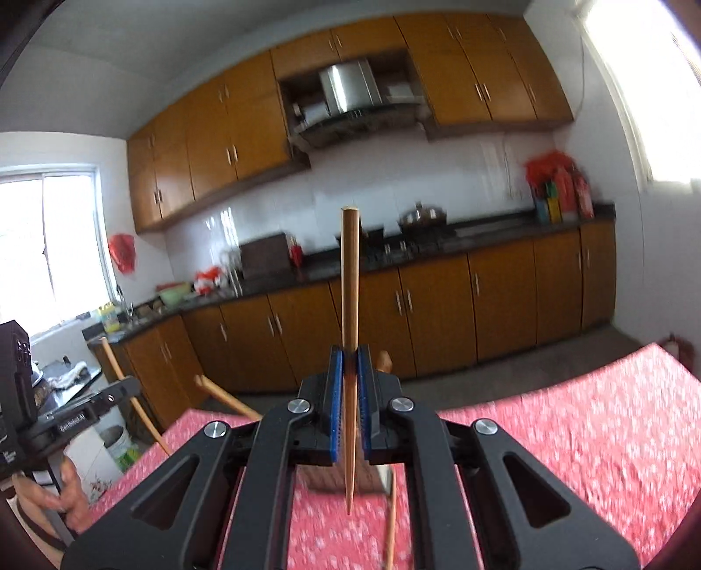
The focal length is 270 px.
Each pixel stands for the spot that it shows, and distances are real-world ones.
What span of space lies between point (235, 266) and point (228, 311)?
0.58 metres

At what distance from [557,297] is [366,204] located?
144.7 centimetres

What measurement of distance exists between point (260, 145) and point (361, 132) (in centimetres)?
68.4

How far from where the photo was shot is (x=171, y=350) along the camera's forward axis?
1518 mm

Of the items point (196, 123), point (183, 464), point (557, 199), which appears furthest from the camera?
point (196, 123)

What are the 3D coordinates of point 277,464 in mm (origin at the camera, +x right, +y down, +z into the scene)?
(-18, 45, 54)

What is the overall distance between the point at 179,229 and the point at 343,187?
1629 millimetres

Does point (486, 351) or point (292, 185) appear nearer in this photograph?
point (486, 351)

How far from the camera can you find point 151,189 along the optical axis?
1721 mm

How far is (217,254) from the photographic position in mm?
2171

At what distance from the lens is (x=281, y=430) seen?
67 mm

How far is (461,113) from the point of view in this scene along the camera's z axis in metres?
1.32

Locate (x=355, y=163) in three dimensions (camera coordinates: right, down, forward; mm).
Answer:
(35, -885, 1843)

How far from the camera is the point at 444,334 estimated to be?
145.5cm

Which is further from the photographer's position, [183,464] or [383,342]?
[383,342]

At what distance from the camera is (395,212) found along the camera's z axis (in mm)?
1881

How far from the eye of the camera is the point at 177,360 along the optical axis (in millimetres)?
1542
